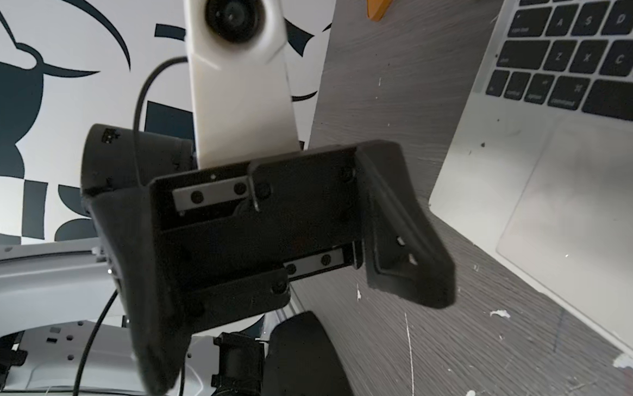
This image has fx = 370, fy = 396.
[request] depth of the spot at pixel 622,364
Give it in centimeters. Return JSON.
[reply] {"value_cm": 16.4}
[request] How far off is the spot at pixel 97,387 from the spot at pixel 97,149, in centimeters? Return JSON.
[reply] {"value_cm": 29.3}
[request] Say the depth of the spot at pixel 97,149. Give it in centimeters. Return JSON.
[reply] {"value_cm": 21.5}
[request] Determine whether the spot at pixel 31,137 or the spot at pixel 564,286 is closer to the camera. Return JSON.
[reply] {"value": "spot at pixel 564,286"}
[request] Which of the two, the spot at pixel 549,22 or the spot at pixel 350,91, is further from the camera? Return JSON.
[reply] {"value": "spot at pixel 350,91"}
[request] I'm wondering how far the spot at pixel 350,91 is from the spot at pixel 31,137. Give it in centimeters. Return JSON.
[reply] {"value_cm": 52.2}
